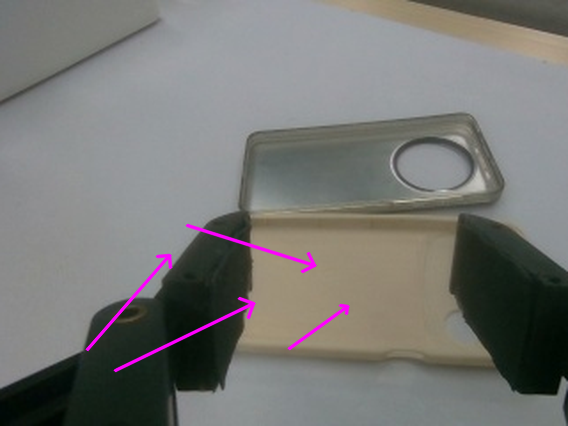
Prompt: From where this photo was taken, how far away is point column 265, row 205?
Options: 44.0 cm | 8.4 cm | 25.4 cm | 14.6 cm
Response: 25.4 cm

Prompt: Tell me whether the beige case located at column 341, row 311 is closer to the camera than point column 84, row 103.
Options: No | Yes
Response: Yes

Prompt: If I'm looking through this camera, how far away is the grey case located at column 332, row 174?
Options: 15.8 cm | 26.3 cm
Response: 26.3 cm

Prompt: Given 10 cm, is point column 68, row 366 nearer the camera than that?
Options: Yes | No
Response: Yes

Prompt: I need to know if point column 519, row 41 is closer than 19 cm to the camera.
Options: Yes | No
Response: No

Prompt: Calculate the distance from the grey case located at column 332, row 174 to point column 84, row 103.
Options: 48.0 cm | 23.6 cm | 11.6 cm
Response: 23.6 cm

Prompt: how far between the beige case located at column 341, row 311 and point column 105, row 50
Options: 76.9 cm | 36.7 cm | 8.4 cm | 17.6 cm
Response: 36.7 cm

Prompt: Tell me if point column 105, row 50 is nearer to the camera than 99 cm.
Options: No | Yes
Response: Yes

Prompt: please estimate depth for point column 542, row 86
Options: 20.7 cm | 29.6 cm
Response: 29.6 cm

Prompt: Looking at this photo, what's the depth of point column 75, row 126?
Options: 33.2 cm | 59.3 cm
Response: 33.2 cm

